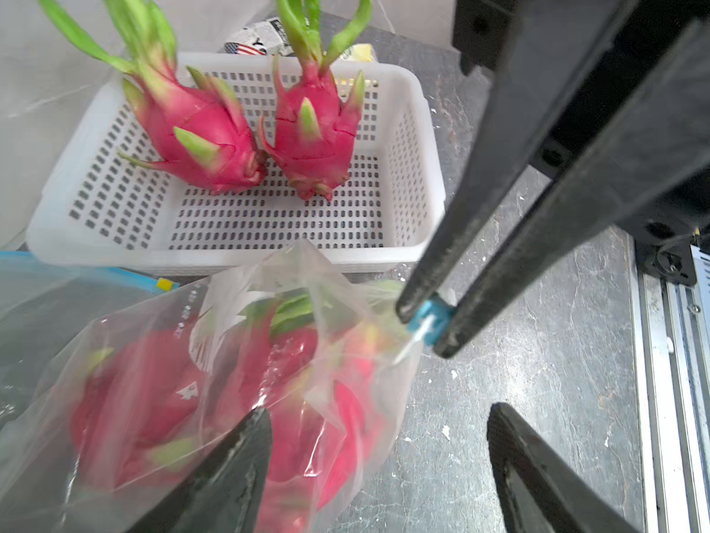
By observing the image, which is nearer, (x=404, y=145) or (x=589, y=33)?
(x=589, y=33)

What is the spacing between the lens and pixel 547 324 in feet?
1.12

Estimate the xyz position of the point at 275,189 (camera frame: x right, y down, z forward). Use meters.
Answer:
(-0.105, -0.098, 0.410)

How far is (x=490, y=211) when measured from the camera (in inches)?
2.64

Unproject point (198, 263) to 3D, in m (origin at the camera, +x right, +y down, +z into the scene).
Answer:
(-0.127, -0.003, 0.257)

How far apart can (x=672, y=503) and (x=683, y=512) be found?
0.01 m

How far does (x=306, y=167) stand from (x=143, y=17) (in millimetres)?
197

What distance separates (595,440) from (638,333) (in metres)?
0.14

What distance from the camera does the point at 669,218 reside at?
0.273 ft

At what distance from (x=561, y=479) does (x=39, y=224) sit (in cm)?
37.5

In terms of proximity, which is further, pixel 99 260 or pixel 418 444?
pixel 418 444

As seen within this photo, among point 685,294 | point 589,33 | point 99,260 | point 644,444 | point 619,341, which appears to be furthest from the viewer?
point 685,294

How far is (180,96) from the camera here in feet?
1.04

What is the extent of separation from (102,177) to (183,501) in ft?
1.15

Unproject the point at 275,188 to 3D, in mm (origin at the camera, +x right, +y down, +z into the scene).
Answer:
(-105, -99, 411)

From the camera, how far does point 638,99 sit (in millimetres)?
49

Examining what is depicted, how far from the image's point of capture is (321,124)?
33.0 centimetres

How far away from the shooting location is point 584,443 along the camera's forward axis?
0.953ft

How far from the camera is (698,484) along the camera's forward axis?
0.28 m

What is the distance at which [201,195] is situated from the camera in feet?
1.32

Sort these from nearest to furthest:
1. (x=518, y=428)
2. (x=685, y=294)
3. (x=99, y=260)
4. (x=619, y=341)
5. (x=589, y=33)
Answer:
(x=589, y=33) < (x=518, y=428) < (x=99, y=260) < (x=619, y=341) < (x=685, y=294)

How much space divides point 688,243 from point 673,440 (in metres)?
0.25
